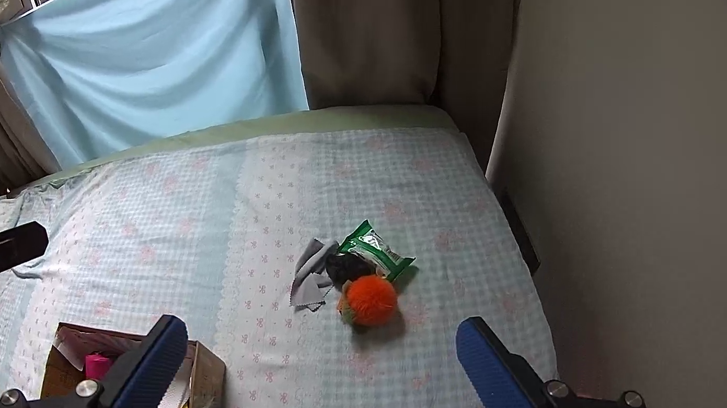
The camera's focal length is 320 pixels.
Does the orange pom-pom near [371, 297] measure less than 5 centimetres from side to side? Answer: No
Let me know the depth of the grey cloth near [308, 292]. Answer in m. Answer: Approximately 0.517 metres
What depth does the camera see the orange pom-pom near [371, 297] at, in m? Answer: Approximately 0.434 metres
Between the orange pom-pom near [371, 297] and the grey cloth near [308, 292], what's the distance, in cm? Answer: Approximately 12.4 centimetres
